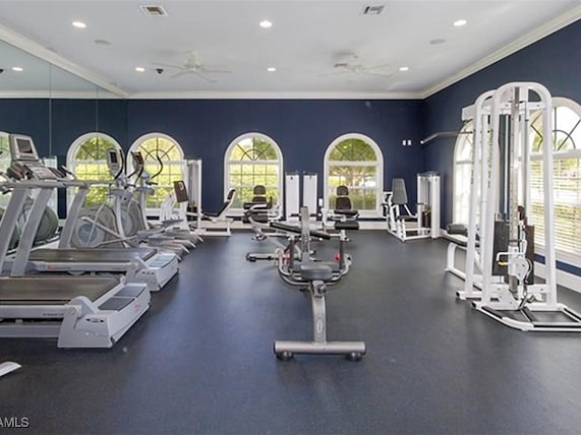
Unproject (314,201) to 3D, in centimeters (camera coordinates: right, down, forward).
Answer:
(54, -35, 936)

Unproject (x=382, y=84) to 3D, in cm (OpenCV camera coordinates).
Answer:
(187, -271, 868)

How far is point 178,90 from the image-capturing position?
9.33 m

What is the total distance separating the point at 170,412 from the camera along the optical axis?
83.6 inches

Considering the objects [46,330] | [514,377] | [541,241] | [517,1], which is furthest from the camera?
[541,241]

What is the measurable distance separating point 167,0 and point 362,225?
6619mm

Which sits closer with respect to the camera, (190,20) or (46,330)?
(46,330)

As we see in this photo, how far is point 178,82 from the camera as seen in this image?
335 inches

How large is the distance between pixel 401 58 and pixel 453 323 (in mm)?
4708

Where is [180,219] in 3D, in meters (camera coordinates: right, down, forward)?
(-1.89, 0.03, 7.25)

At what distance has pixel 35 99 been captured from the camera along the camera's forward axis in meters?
6.73

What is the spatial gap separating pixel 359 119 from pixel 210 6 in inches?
219

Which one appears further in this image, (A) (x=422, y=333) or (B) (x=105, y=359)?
(A) (x=422, y=333)

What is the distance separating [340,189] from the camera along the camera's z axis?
9.25m

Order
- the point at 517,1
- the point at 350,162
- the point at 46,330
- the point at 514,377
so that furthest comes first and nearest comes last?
the point at 350,162 > the point at 517,1 > the point at 46,330 > the point at 514,377

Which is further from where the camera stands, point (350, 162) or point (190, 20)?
point (350, 162)

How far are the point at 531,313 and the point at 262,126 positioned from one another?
716cm

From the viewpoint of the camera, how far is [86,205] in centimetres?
875

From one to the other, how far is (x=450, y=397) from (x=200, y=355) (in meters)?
1.55

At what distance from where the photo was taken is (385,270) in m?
5.48

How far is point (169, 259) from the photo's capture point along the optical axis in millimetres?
4982

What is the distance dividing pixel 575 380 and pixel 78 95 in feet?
27.7

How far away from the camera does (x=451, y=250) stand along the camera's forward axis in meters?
5.44
